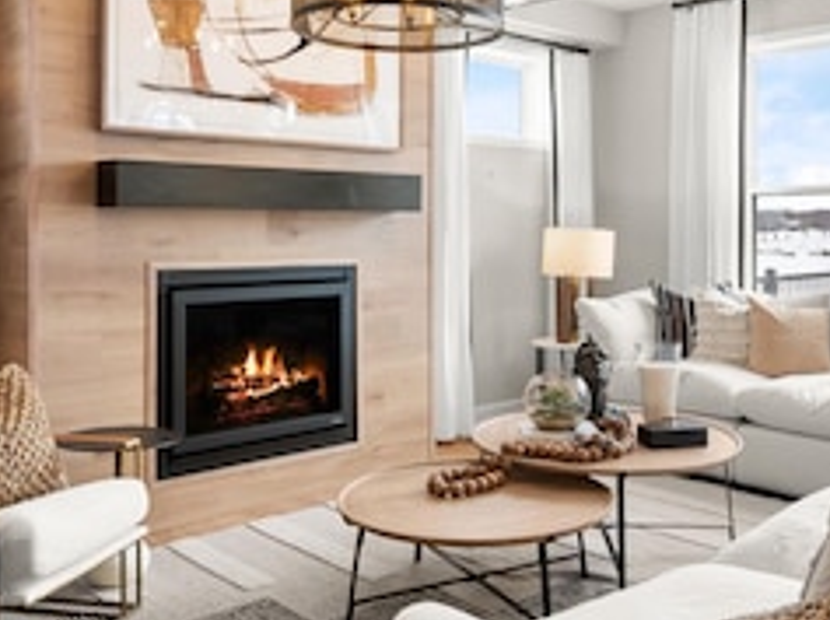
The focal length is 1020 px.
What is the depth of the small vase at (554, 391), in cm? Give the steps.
Endpoints: (557, 341), (557, 432)
True size ≈ 29.6 cm
Apparent size = 432 - 341 = 91 px
Depth = focal length · true size / apparent size = 1020 · 29.6 / 91 = 331.8 cm
